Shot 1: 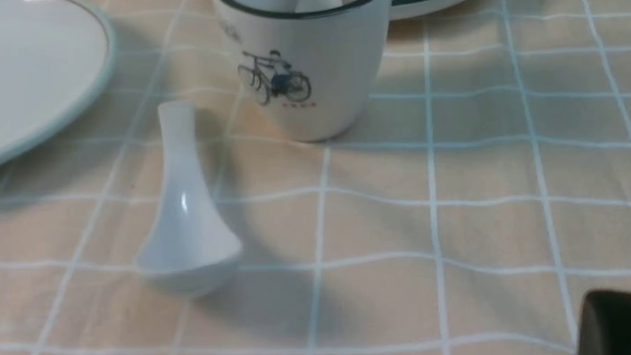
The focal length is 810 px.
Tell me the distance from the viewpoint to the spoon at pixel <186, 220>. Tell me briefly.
Close to 0.343 m.
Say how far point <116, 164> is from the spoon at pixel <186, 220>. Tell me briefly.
Around 0.054 m.
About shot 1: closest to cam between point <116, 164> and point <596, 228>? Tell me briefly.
The closer one is point <596, 228>.
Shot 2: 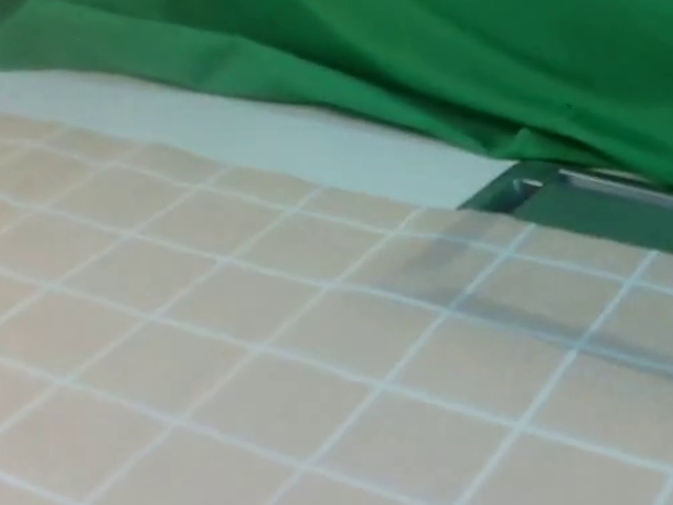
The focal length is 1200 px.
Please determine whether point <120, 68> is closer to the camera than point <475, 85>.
no
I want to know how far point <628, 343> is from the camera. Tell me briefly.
Approximately 0.357 m.
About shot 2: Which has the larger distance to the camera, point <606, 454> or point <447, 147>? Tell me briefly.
Point <447, 147>, by depth.
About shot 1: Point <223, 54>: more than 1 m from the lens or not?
no
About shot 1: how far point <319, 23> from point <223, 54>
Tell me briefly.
~0.132 m
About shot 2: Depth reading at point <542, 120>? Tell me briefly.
I'd estimate 0.463 m.
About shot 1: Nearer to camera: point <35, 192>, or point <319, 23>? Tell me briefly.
Point <319, 23> is nearer.
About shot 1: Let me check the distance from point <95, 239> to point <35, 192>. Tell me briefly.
My estimate is 0.045 m.
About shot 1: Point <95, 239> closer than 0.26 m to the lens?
no
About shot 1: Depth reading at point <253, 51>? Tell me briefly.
Looks like 0.333 m.
